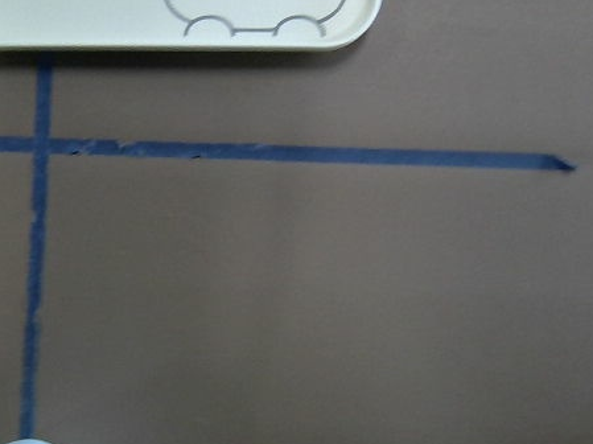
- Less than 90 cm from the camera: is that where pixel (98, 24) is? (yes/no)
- yes
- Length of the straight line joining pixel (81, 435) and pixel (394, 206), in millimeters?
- 234 mm
